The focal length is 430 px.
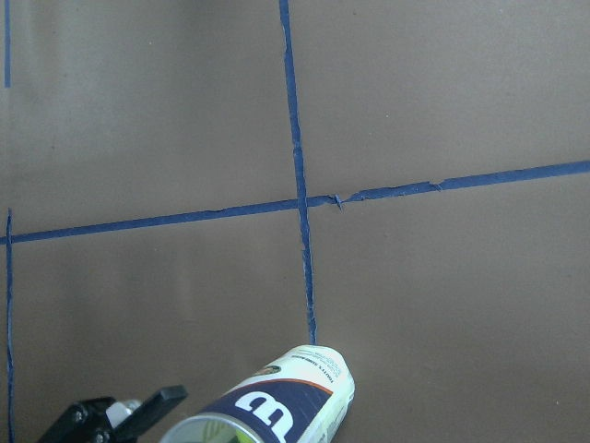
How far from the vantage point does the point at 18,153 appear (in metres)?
0.558

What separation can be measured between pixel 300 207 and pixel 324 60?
15.3 centimetres

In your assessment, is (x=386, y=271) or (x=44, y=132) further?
(x=44, y=132)

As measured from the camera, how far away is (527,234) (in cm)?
37.0

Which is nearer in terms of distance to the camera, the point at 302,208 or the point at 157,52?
the point at 302,208

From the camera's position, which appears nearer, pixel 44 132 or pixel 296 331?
pixel 296 331

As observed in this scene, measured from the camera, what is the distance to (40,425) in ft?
1.683

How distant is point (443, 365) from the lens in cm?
38.3

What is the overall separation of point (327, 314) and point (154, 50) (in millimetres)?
365

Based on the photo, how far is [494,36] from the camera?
39.1cm

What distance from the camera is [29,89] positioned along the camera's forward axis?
1.840 ft

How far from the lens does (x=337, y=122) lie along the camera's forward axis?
0.430 m

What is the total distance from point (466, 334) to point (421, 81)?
238 millimetres

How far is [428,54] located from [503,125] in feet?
0.321

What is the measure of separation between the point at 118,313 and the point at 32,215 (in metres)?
0.180

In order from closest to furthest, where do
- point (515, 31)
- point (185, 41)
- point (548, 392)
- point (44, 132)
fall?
point (548, 392), point (515, 31), point (185, 41), point (44, 132)

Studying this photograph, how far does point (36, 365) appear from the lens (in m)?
0.522

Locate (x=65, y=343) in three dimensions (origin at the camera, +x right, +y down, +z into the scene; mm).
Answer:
(-276, 148, 511)

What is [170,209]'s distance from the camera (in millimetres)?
481

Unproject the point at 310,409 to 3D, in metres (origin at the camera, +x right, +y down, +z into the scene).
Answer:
(0.010, 0.130, 0.292)

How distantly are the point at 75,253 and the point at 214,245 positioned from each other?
7.42 inches

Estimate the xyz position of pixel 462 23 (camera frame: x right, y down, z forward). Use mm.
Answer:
(156, -185, 401)

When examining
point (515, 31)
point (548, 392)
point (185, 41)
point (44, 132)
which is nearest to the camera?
point (548, 392)
